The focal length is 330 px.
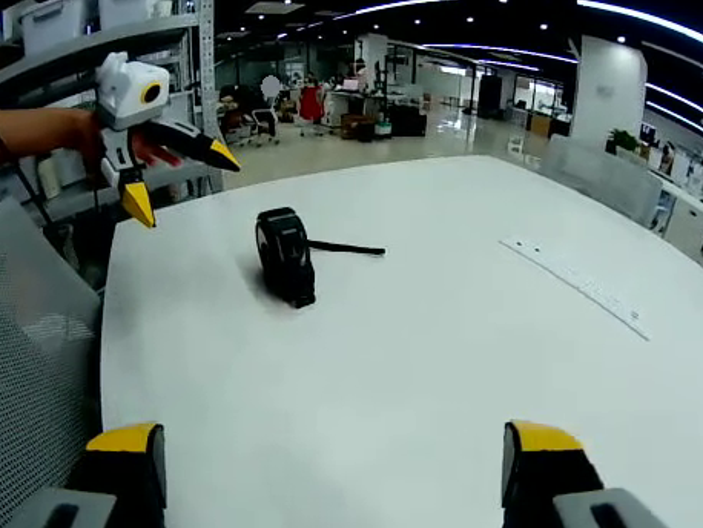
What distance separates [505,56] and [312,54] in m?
3.833

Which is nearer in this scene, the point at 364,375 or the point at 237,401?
the point at 237,401

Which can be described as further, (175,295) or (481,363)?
(175,295)

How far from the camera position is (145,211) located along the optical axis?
0.275 m

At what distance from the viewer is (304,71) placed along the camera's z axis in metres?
5.330

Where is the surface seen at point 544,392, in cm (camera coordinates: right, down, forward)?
(18.7, 12.1, 25.5)

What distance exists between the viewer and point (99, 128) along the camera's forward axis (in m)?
0.258

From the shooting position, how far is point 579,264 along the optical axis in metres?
0.466

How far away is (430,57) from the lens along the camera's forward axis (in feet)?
17.291

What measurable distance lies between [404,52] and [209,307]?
6.471m

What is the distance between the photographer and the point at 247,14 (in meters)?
4.371

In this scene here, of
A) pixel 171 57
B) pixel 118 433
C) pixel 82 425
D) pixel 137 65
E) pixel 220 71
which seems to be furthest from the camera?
pixel 220 71

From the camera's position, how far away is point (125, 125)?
0.263 metres

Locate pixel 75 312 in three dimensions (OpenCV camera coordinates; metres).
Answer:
(-0.327, 0.054, 0.280)

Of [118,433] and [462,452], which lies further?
[462,452]

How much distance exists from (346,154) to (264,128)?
1.408 metres

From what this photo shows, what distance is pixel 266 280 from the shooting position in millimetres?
387

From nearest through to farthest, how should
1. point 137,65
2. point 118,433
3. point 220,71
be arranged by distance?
point 118,433 < point 137,65 < point 220,71

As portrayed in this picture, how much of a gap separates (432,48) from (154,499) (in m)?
6.987

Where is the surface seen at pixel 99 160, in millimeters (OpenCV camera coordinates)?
(-282, -121, 271)

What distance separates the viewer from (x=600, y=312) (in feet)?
1.174

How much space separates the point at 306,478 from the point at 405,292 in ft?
0.805

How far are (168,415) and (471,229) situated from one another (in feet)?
1.727
